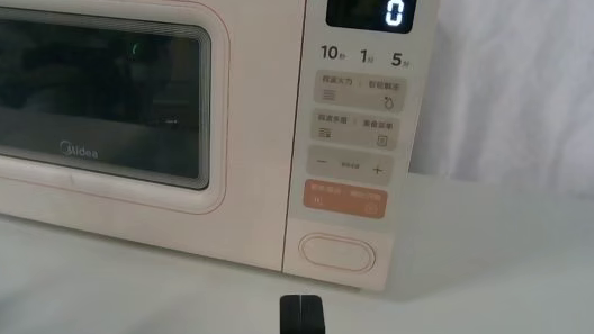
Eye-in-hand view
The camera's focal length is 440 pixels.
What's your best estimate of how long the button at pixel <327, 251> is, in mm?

56 millimeters.

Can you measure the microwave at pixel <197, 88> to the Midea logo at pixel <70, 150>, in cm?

13.0 centimeters.

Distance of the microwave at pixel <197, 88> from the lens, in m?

0.318 meters.

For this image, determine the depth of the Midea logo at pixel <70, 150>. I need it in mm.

364 millimeters.

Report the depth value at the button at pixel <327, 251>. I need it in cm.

33.6 centimeters.

